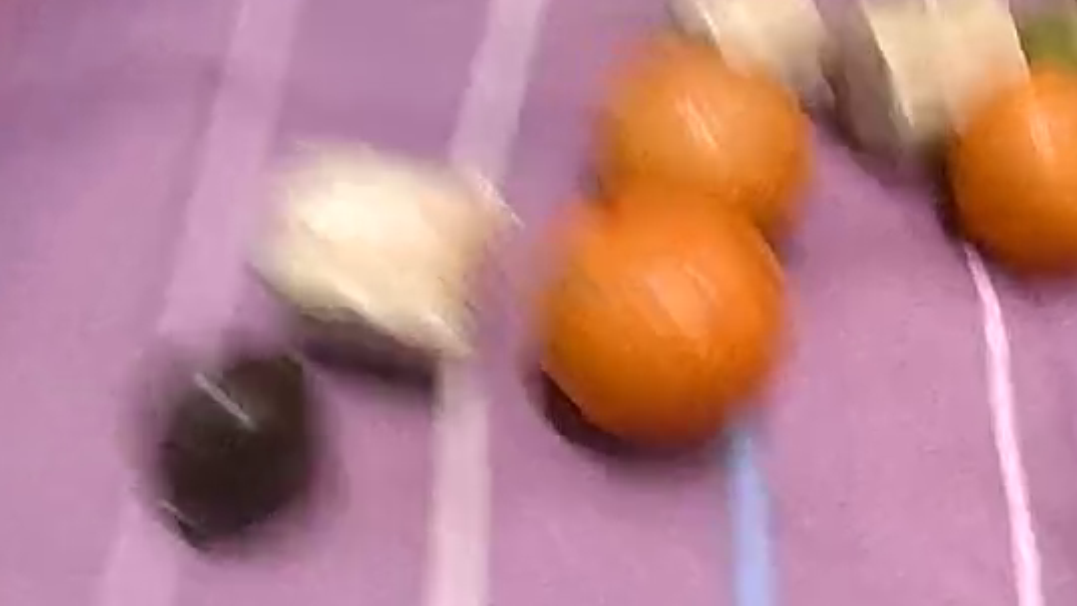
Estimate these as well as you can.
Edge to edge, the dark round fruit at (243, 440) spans 23 millimeters.
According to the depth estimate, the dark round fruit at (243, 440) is 160 millimeters from the camera.
